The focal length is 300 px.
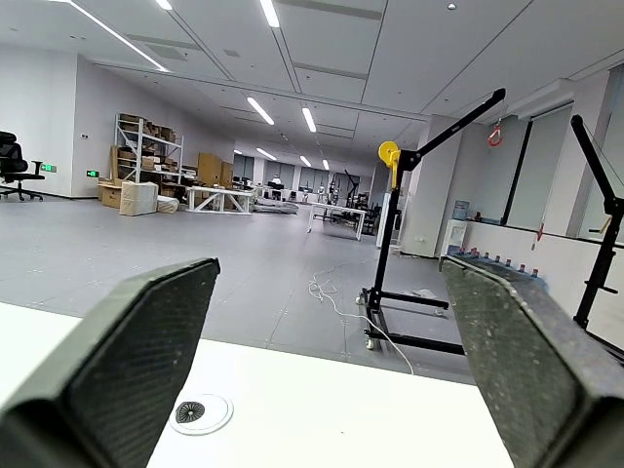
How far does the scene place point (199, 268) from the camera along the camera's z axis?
0.279ft

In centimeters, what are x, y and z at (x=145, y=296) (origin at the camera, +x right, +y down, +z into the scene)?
(-3.8, 1.0, 6.3)

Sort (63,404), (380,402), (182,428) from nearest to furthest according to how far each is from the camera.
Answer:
(63,404) → (182,428) → (380,402)

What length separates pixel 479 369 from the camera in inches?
3.03

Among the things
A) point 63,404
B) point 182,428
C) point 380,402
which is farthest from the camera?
point 380,402

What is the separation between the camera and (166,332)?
0.070 meters

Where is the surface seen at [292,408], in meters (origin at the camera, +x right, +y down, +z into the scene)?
(-0.034, 0.179, 0.331)

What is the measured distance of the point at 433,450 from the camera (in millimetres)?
303

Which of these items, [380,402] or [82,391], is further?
[380,402]

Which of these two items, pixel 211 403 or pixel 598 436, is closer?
pixel 598 436

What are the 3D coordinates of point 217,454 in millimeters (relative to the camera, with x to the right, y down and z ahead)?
(-93, 183, 262)

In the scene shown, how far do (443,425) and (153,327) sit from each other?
1.241 ft

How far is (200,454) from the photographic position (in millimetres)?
259

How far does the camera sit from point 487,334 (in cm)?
7.4

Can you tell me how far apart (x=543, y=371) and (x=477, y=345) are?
0.073 ft

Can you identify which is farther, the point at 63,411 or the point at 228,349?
the point at 228,349

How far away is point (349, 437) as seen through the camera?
0.303 metres

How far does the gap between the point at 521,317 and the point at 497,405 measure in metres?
0.023

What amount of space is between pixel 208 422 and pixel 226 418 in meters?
0.018

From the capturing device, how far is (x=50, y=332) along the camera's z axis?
0.390 metres

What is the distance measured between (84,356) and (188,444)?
0.281m

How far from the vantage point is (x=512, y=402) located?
0.064 meters
